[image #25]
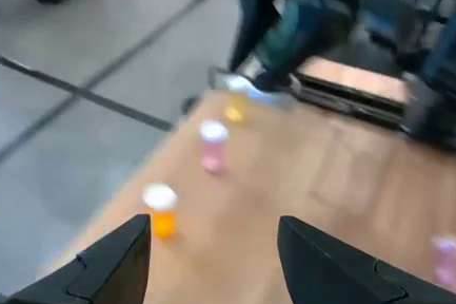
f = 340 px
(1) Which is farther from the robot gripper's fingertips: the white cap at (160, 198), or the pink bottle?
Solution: pink bottle
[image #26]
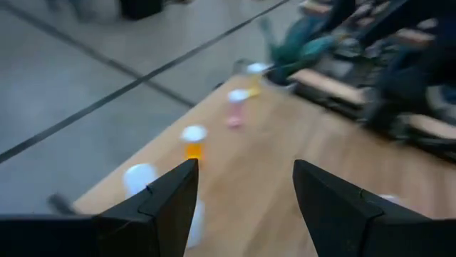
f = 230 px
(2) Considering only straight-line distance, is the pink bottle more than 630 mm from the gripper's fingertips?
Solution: no
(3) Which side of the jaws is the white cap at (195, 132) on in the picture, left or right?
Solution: left
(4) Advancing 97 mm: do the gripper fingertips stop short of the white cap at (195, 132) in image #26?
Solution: yes
